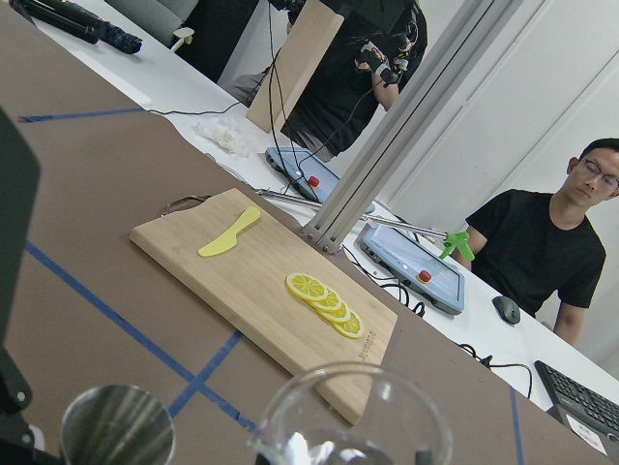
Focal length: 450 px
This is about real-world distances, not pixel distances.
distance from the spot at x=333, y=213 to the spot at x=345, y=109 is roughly thirty-eight inches
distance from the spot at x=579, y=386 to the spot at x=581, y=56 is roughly sixty-eight inches
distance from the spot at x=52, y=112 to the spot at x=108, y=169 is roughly five inches
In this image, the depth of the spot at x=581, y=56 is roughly eighty-five inches.
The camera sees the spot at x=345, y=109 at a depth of sixty-three inches.
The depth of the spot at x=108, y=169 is twenty-four inches.
